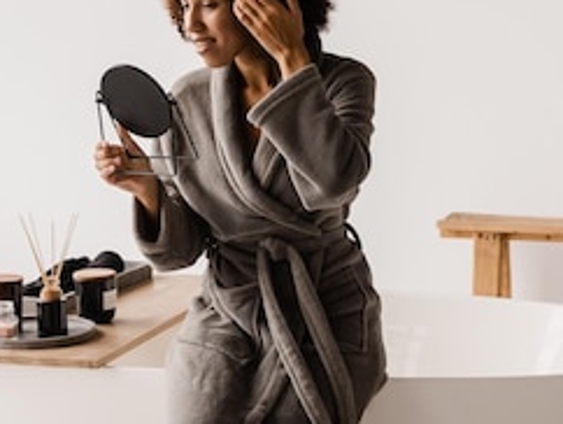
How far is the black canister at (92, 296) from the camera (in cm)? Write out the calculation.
Edge pixels: (99, 267), (99, 325)
Physical size ≈ 11.5 cm
Size in pixels = 325 - 267 = 58 px
Focal length ≈ 1950 px
Distance from the camera = focal length * physical size / size in pixels = 1950 * 11.5 / 58 = 386.6 cm
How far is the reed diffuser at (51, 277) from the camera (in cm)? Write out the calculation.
Edge pixels: (54, 224), (55, 337)
Physical size ≈ 21.6 cm
Size in pixels = sqrt((55 - 54)^2 + (337 - 224)^2) = 113 px
Distance from the camera = focal length * physical size / size in pixels = 1950 * 21.6 / 113 = 372.7 cm
